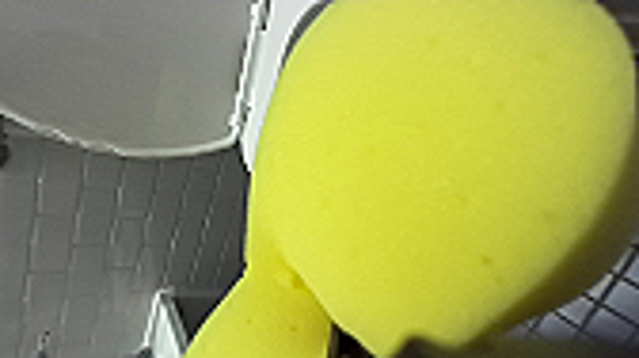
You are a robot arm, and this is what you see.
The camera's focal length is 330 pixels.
How far back from the lens is pixel [131, 211]?
85.0 cm

Distance from pixel [173, 253] to pixel [112, 139]?
52.8 cm

Find which of pixel [112, 139] and pixel [96, 272] lies farther from the camera.
pixel [96, 272]

Is pixel [184, 238] less than 40 cm away from where the picture was taken? Reply YES or NO.
NO

camera to pixel [173, 253] distance pls
96.0 cm

Do you think pixel [47, 74] or pixel [188, 234] is closer to the camera?
pixel [47, 74]

Report the point-to-point distance between pixel [47, 74] and pixel [188, 234].
58.2 cm

